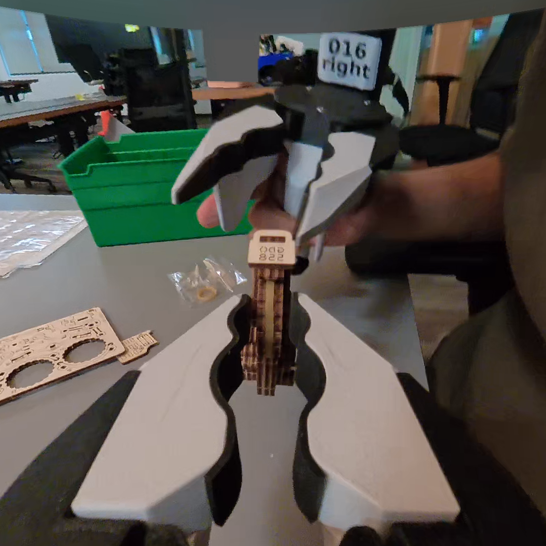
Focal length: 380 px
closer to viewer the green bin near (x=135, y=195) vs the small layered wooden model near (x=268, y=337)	The small layered wooden model
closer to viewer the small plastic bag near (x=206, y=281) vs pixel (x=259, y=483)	Pixel (x=259, y=483)
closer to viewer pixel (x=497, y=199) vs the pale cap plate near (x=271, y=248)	The pale cap plate near (x=271, y=248)
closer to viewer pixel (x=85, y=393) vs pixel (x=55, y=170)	Pixel (x=85, y=393)
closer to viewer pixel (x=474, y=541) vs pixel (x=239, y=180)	Pixel (x=474, y=541)
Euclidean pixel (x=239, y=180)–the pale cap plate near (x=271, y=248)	9.8 centimeters
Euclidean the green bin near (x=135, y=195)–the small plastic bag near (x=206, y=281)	16.1 centimeters
